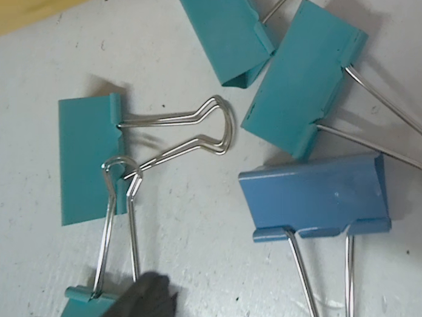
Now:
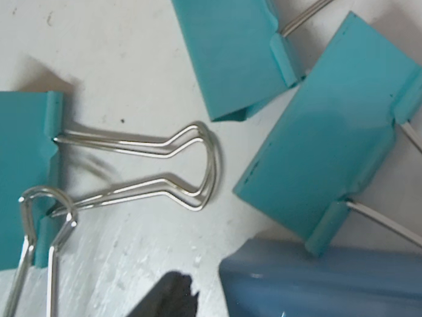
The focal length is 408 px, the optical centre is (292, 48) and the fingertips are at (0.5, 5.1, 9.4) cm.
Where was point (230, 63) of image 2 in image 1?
[230, 48]
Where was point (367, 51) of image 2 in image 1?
[318, 23]
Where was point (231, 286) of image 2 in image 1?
[248, 192]
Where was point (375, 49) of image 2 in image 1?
[323, 20]
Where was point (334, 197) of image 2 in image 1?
[308, 121]
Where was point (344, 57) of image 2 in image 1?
[303, 29]
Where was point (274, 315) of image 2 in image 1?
[279, 205]
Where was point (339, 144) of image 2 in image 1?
[306, 86]
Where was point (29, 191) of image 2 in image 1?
[108, 161]
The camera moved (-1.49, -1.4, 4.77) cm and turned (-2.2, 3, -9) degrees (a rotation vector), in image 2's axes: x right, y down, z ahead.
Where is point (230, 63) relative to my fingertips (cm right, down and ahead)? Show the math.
In image 1: (230, 48)
Lens distortion: small
Corrected for the turn = (230, 48) rotated by (2.2, -3, 9) degrees = (210, 21)
Parallax in y = 21 - 63 = -42 px
Pixels from centre = 21 - 48 = -27 px
Depth = (focal length * move down - pixels from centre * move ahead) / parallax = (408 * (-1.4) - (-27) * 4.77) / (-42) = (-571.2 - (-128.79)) / (-42) = -442.41 / (-42) = 10.5 cm
Right of the camera = (x - centre x) * depth / focal length = (230 - 292) * 10.5 / 408 = -1.6 cm
Down from the camera = (y - centre y) * depth / focal length = (63 - 48) * 10.5 / 408 = 0.4 cm
Offset = (right, down, depth) - fingertips = (-1.6, 0.4, 10.5) - (0.5, 5.1, 9.4) = (-2.1, -4.7, 1.1) cm
Would the fingertips close on that exact spot? no
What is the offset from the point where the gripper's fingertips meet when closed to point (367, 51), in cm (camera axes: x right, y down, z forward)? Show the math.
In image 1: (318, 23)
Lens distortion: small
Corrected for the turn = (318, 23) rotated by (2.2, -3, 9) degrees = (302, 10)
Parallax in x = 302 - 367 = -65 px
Pixels from centre = 302 - 292 = 10 px
Depth = (focal length * move right - pixels from centre * move ahead) / parallax = (408 * (-1.49) - 10 * 4.77) / (-65) = (-607.92 - 47.7) / (-65) = -655.62 / (-65) = 10.1 cm
Right of the camera = (x - centre x) * depth / focal length = (367 - 292) * 10.1 / 408 = 1.9 cm
Down from the camera = (y - centre y) * depth / focal length = (51 - 48) * 10.1 / 408 = 0.1 cm
Offset = (right, down, depth) - fingertips = (1.9, 0.1, 10.1) - (0.5, 5.1, 9.4) = (1.4, -5.0, 0.7) cm
Would the fingertips close on that exact spot? no
